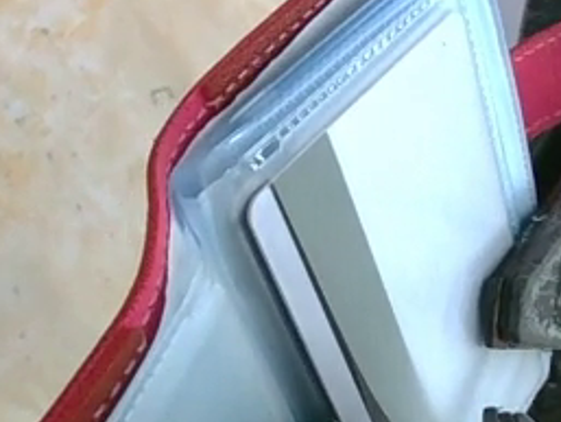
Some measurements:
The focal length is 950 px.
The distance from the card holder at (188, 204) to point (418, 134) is 1.7 inches.
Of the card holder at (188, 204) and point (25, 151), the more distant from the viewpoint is point (25, 151).
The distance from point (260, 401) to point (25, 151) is 11.8 inches.
